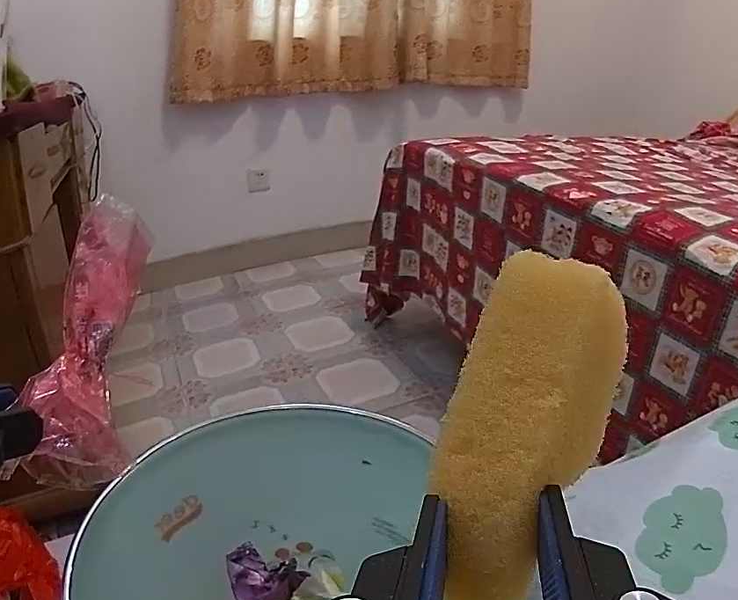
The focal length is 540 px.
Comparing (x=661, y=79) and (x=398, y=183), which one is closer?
(x=398, y=183)

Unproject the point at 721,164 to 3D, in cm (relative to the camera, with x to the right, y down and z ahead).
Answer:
(106.3, -46.2, 139.8)

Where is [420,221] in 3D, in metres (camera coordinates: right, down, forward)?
(0.127, -0.200, 1.367)

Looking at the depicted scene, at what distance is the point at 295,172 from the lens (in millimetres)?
2188

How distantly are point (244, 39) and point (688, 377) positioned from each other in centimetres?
183.7

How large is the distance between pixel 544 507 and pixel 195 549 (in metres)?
0.30

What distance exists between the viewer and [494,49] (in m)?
2.24

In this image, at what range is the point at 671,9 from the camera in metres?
2.46

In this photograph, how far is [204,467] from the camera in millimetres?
323

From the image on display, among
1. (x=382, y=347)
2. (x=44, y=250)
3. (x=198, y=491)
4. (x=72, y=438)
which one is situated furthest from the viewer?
(x=382, y=347)

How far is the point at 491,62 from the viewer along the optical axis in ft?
7.40

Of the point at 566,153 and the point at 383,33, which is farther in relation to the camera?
the point at 383,33

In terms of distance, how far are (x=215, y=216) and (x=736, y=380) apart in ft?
6.37

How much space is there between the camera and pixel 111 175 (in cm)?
186.8

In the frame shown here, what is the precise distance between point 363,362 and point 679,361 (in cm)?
97.8

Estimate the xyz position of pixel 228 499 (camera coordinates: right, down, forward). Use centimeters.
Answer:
(-9.9, 12.9, 34.0)

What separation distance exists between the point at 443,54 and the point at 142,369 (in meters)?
1.68

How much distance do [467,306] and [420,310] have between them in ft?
1.92

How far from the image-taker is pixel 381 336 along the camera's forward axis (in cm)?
166.5

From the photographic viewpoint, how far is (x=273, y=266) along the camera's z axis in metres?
2.25

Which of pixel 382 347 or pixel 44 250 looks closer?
pixel 44 250

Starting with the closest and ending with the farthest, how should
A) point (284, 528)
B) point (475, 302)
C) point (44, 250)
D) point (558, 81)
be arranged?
point (284, 528) → point (44, 250) → point (475, 302) → point (558, 81)

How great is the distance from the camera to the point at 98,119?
1.76 metres
